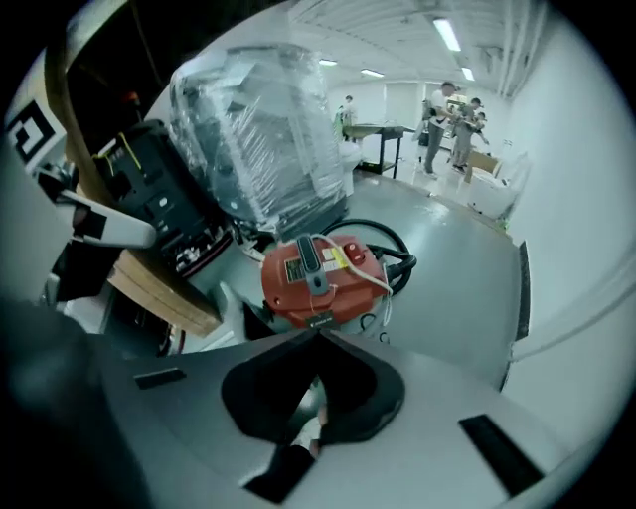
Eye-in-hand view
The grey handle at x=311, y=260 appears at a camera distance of 26.8 centimeters.
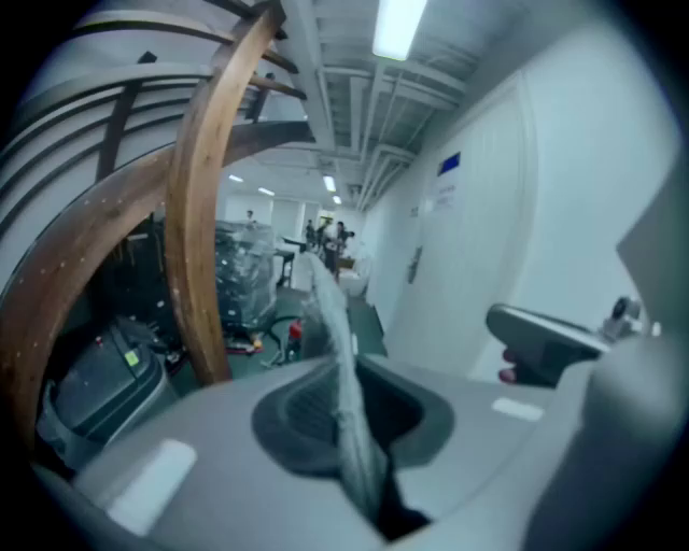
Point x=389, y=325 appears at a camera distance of 168.3 centimeters.
